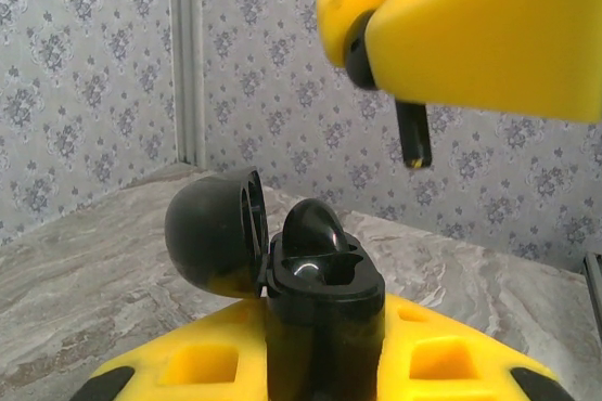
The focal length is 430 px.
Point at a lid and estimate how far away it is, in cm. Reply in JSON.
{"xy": [214, 233], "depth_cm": 6.7}
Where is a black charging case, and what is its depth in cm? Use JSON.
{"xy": [325, 310], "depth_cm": 6.3}
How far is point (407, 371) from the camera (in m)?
0.061
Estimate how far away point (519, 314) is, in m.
0.499
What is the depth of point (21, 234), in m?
0.591
